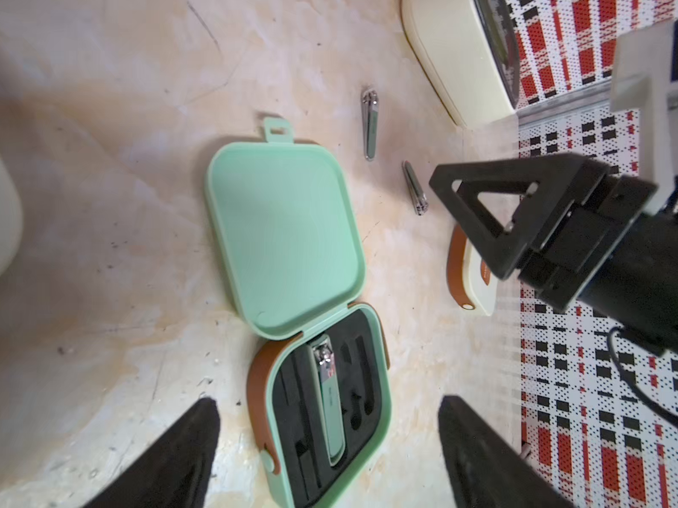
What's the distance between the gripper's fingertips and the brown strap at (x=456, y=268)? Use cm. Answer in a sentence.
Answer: The gap from the gripper tips to the brown strap at (x=456, y=268) is around 30.4 cm.
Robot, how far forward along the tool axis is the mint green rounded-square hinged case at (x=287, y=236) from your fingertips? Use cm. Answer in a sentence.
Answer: Ignoring sideways offset, the mint green rounded-square hinged case at (x=287, y=236) is ahead of the fingertips along the gripper's axis by 10.5 cm.
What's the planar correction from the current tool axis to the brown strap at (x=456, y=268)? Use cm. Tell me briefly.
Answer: Go 16.1 cm to the right and 9.0 cm down.
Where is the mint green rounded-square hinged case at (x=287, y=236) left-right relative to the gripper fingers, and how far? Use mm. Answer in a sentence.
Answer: Measured left/right from the fingertips, the mint green rounded-square hinged case at (x=287, y=236) sits 25 mm to the left.
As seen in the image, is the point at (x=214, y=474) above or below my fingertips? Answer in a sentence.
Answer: The point at (x=214, y=474) appears below the fingertips in the image.
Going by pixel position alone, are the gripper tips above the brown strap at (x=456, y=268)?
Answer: No.
